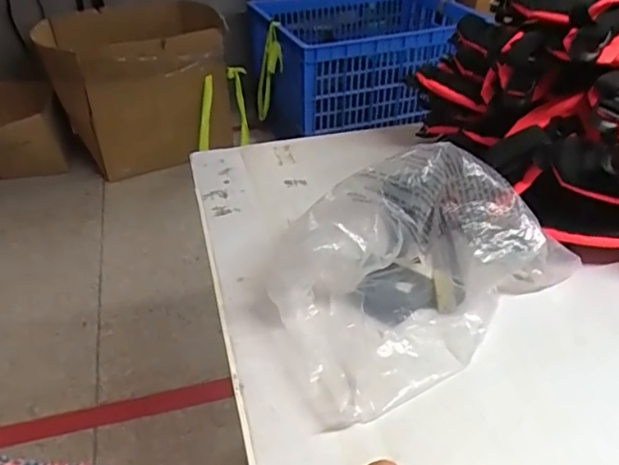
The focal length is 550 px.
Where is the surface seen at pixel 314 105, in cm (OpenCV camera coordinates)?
(1.9, -53.2, 231.6)

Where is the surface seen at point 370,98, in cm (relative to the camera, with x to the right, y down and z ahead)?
(28.4, -61.9, 256.2)

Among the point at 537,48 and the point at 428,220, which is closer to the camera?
the point at 428,220

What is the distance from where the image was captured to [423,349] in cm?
53.0

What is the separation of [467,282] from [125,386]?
3.650 ft

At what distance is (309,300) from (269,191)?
0.26 m

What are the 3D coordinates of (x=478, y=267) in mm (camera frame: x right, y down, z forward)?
(167, 35, 547)

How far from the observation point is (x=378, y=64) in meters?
2.57

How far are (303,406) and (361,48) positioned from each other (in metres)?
2.20

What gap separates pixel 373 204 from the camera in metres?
0.55

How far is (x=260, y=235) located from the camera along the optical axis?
68.1 cm

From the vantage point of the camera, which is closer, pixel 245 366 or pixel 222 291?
pixel 245 366

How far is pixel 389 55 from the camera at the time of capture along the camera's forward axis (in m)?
2.52

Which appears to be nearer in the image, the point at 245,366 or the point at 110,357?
the point at 245,366

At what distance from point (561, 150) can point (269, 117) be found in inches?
80.16

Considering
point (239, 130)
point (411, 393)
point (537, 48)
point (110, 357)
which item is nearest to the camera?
point (411, 393)

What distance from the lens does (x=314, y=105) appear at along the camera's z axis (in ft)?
7.62

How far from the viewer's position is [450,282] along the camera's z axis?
59.2 cm

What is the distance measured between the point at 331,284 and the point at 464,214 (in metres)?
0.15

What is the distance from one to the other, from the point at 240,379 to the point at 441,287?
0.23 m

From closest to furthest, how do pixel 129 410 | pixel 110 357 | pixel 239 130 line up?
pixel 129 410
pixel 110 357
pixel 239 130

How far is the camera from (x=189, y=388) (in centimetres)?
138.6

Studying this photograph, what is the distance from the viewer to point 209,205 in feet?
2.39
